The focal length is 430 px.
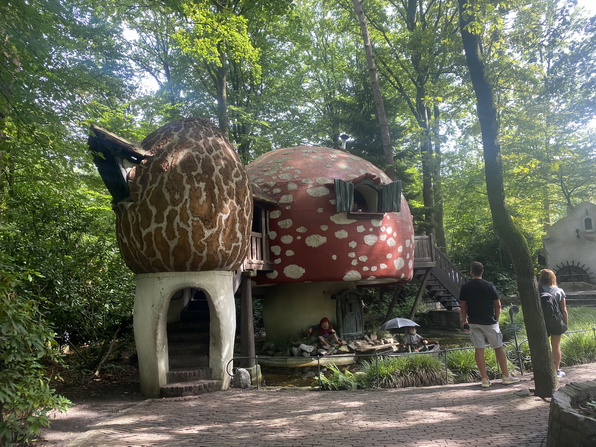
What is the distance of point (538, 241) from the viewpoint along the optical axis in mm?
26047

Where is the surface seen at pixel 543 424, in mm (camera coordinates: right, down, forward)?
(2719, 2217, 4746)

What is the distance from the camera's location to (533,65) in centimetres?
1021

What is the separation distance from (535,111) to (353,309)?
35.0 ft

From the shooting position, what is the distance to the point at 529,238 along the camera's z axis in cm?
2520

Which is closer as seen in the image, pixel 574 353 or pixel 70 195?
pixel 574 353

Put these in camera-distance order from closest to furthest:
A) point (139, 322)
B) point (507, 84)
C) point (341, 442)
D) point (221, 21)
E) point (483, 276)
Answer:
point (341, 442), point (139, 322), point (507, 84), point (221, 21), point (483, 276)

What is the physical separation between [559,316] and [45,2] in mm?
8964

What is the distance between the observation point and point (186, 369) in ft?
28.0

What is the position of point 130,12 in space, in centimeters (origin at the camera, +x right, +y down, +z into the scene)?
(-726, -915, 1861)

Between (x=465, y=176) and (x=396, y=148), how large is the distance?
6736 mm

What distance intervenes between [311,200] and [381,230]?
7.18 ft

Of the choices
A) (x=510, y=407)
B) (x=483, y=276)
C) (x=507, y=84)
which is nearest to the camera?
(x=510, y=407)

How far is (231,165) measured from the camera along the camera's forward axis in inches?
348

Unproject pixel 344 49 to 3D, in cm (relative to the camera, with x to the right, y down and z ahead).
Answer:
(304, -1126, 2783)

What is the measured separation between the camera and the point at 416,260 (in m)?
15.8

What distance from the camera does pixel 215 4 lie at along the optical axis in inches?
393

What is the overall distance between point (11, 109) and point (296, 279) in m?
7.63

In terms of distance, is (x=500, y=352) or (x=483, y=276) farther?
(x=483, y=276)

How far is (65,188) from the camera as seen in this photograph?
780 cm

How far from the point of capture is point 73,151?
645cm

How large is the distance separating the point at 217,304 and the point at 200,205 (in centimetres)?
199

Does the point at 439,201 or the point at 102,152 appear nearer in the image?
the point at 102,152
